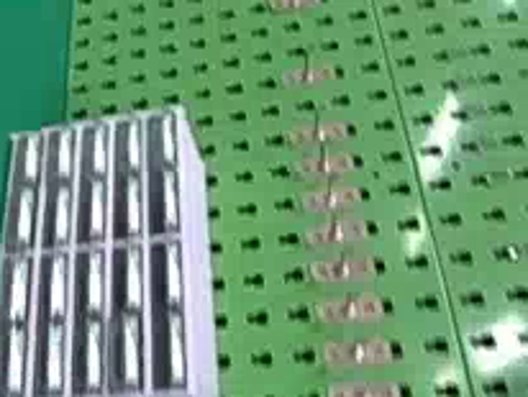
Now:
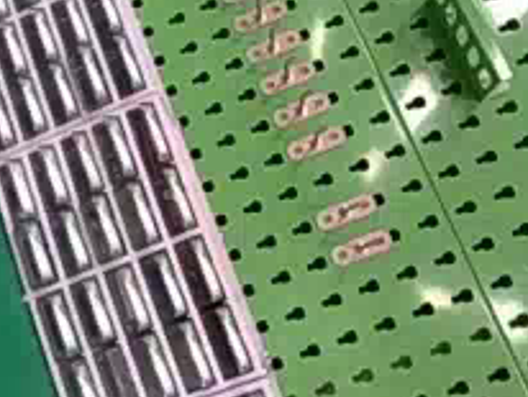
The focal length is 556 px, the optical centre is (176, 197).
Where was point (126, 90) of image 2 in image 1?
[163, 384]
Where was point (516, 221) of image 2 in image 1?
out of view
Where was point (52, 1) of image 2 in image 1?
[116, 245]
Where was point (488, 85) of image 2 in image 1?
out of view
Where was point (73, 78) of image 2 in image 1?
[108, 345]
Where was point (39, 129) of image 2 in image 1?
[51, 393]
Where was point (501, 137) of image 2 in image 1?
out of view
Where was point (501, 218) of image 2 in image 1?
out of view
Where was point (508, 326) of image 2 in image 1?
out of view
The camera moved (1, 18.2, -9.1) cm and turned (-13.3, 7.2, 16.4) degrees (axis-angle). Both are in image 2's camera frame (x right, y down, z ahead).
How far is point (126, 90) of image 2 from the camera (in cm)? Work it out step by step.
In image 1: (163, 384)
Lens distortion: small
Corrected for the turn = (163, 384) rotated by (13.3, -7.2, -16.4) degrees = (129, 257)
Disparity in y = 257 - 90 = 167 px
Pixels from centre = 257 - 197 = 60 px
Depth = (focal length · move down - pixels from centre · move ahead) / disparity = (556 · 18.2 - 60 · (-9.1)) / 167 = (10119.2 - (-546)) / 167 = 10665.2 / 167 = 63.9 cm
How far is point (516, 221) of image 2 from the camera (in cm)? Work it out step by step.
In image 1: out of view, so can't triangulate
Depth by eye ≈ 68.2 cm
